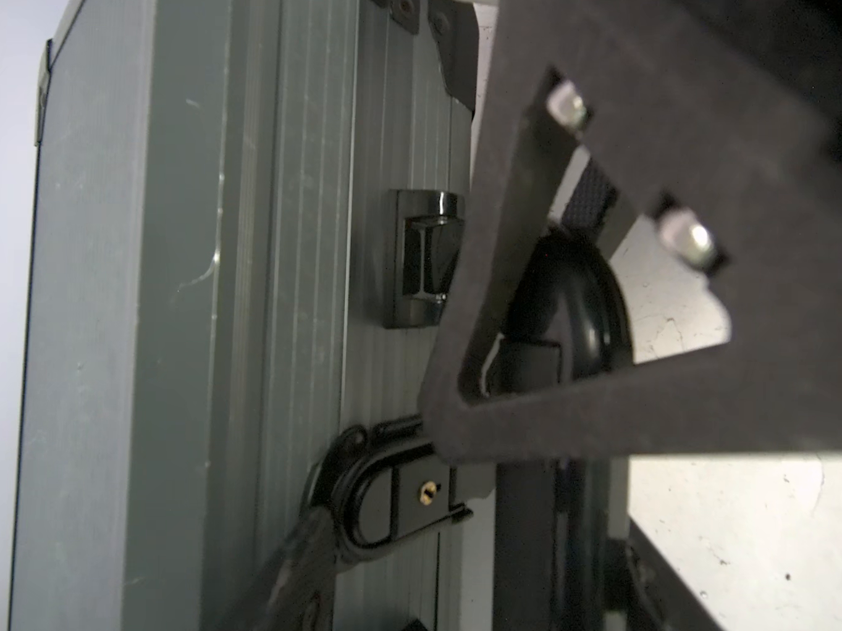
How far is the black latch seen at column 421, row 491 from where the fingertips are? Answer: The black latch seen at column 421, row 491 is located 1.5 centimetres from the end effector's fingertips.
